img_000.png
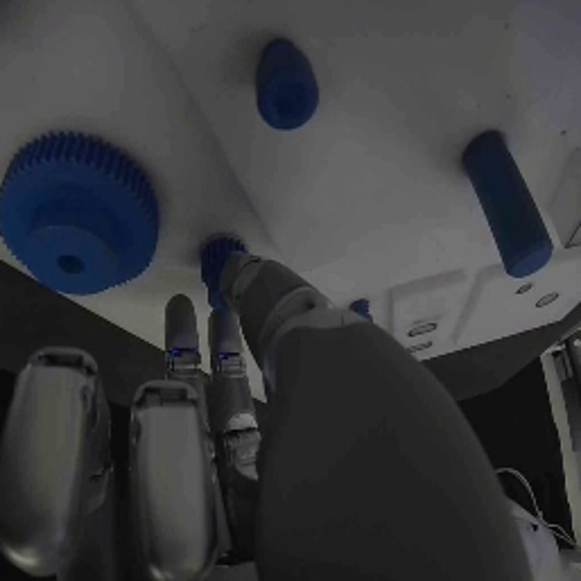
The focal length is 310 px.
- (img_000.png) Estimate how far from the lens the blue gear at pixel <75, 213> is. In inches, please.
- 3.3 inches
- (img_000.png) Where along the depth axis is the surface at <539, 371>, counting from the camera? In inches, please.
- 46.4 inches
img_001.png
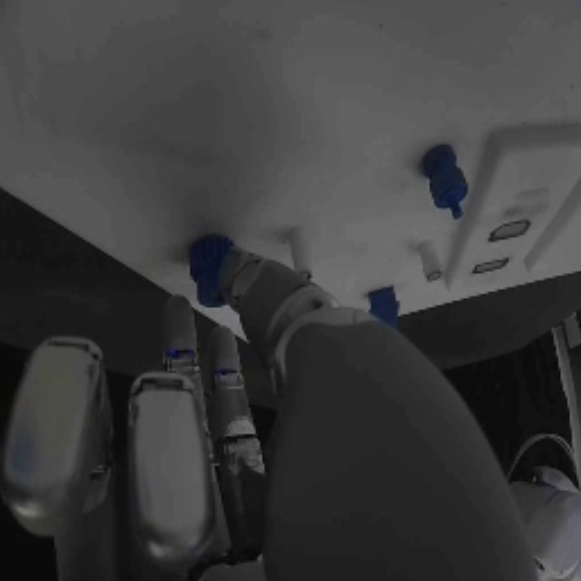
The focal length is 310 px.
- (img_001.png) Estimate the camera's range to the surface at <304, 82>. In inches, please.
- 3.2 inches
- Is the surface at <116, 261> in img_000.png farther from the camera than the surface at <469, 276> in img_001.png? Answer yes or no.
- no
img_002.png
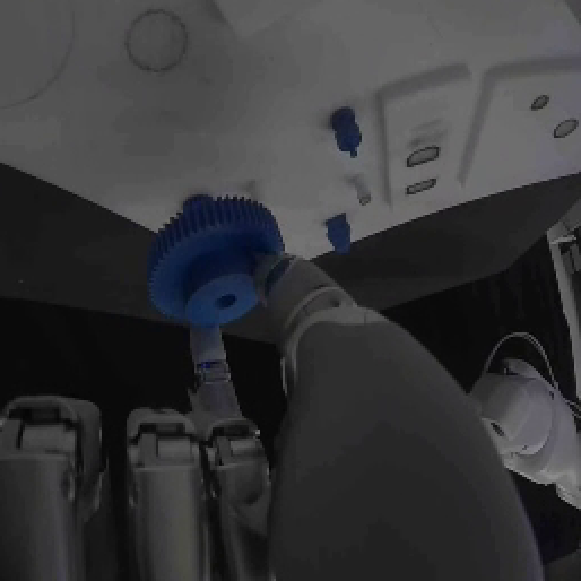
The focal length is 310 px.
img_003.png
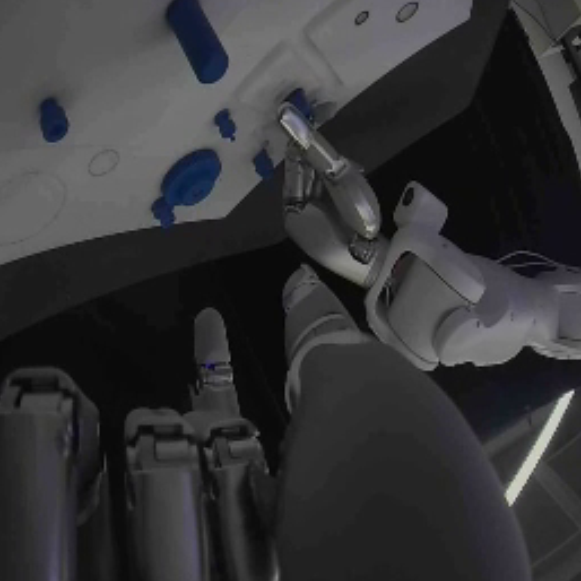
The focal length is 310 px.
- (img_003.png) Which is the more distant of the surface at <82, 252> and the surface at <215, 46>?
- the surface at <82, 252>
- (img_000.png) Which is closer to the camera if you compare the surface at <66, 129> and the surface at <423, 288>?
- the surface at <66, 129>
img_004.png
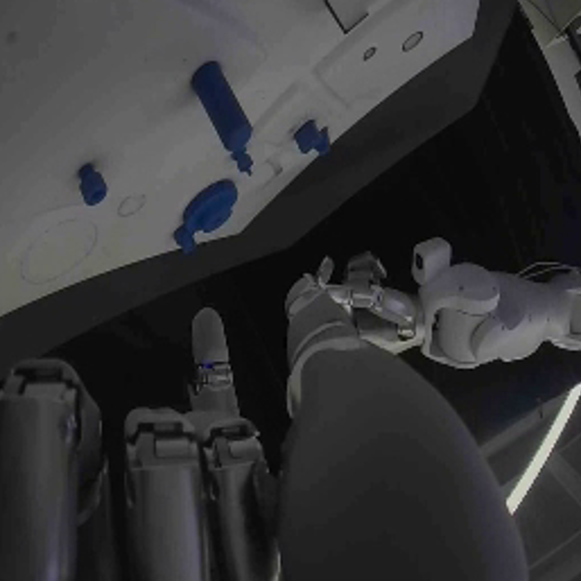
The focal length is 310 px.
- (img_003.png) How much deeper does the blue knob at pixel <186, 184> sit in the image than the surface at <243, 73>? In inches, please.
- 2.2 inches
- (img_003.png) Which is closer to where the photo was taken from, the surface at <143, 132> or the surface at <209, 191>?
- the surface at <143, 132>
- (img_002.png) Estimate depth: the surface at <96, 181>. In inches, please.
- 5.8 inches
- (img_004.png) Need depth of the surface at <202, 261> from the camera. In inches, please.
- 19.2 inches
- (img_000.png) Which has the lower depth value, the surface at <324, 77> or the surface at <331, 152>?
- the surface at <324, 77>
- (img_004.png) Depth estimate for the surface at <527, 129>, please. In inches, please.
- 42.8 inches
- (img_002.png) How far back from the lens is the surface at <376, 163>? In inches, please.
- 8.2 inches
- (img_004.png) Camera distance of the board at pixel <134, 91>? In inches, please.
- 4.8 inches
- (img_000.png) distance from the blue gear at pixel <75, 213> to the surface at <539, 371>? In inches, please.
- 67.5 inches
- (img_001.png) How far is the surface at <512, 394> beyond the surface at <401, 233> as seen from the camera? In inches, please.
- 37.6 inches
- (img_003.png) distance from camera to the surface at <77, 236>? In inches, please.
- 9.3 inches
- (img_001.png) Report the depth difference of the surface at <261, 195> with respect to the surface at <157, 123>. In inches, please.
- 1.4 inches
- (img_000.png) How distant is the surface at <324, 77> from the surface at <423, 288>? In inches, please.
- 5.5 inches
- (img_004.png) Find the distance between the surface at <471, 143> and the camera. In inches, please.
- 46.7 inches
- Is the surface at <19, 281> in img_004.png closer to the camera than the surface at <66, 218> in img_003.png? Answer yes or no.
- yes
